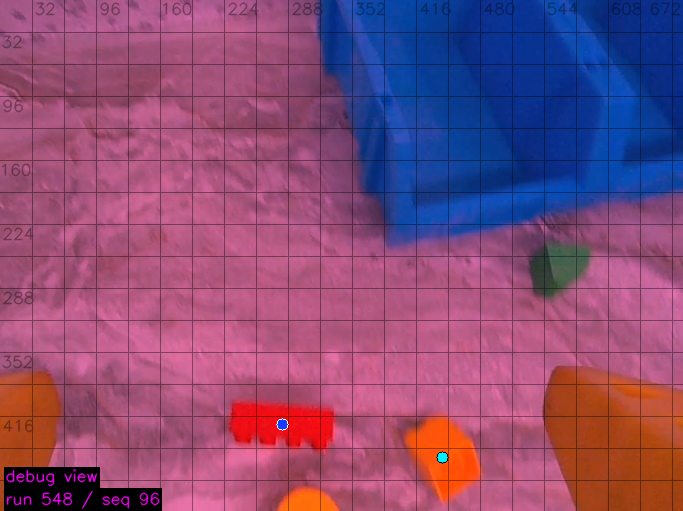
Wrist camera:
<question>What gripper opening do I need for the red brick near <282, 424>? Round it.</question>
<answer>1 inch.</answer>
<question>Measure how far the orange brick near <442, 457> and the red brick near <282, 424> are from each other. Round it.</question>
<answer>4 inches.</answer>
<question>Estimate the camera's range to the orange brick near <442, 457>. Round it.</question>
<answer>11 inches.</answer>
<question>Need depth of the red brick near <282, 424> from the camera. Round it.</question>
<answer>12 inches.</answer>
